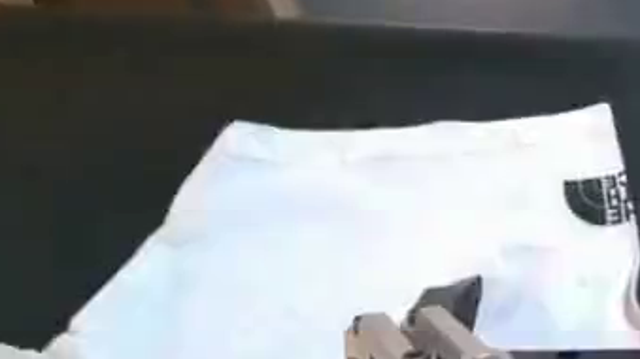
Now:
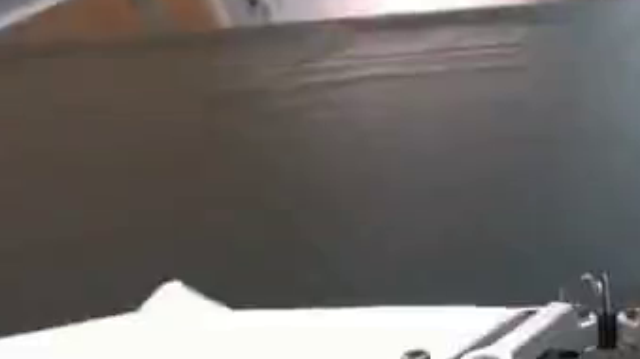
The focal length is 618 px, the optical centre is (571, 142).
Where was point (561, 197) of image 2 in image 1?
out of view
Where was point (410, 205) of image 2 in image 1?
out of view
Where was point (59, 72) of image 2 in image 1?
out of view
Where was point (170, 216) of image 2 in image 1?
out of view
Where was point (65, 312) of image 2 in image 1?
out of view
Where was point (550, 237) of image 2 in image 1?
out of view
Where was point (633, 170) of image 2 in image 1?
out of view
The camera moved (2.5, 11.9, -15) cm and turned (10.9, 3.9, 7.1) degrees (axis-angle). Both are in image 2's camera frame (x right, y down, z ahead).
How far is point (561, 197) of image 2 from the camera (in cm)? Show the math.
Match in image 1: out of view, so can't triangulate
Estimated depth ≈ 26.7 cm
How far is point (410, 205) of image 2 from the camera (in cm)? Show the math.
Match in image 1: out of view, so can't triangulate
Estimated depth ≈ 27.0 cm
